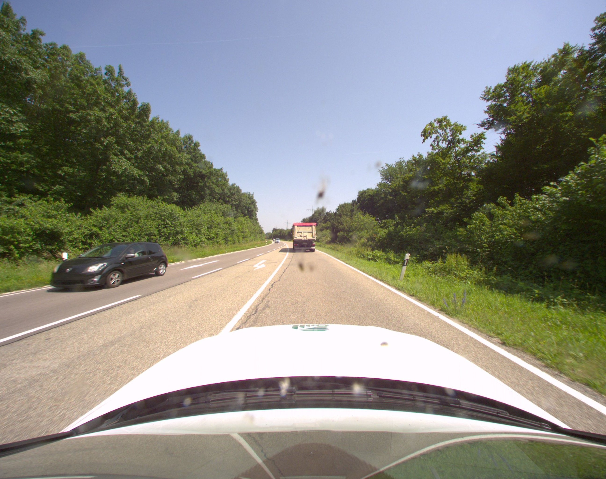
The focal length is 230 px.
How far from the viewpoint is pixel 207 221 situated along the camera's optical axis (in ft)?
106

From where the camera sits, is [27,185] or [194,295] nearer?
[194,295]

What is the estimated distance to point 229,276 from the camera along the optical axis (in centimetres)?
942

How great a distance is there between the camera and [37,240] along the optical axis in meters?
11.8

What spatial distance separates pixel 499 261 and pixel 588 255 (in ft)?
9.75

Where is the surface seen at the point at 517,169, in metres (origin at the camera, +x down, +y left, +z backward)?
(-3.96, -12.23, -13.20)

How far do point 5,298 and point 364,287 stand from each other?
979 cm

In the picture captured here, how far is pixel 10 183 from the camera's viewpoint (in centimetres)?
2043

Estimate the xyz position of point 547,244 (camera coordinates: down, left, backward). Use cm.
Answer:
(22, -814, -767)

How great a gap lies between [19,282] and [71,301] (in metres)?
4.17

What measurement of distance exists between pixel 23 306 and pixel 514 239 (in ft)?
48.0

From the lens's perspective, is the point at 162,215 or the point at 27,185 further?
the point at 27,185

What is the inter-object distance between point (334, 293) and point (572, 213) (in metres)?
6.96

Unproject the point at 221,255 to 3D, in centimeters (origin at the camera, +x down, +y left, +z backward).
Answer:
(161, 787, -2092)

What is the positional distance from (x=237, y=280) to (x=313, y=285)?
2.97 meters

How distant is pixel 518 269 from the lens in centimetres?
819

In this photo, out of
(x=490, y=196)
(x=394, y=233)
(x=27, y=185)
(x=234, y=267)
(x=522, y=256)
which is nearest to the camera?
(x=522, y=256)

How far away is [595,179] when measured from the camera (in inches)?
244

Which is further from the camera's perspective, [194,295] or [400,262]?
[400,262]

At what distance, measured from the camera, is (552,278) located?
6.75 m

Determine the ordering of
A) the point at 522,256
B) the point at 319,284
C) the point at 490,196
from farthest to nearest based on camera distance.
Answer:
the point at 490,196, the point at 522,256, the point at 319,284

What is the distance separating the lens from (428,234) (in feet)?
46.6

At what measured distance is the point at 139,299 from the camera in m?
5.70
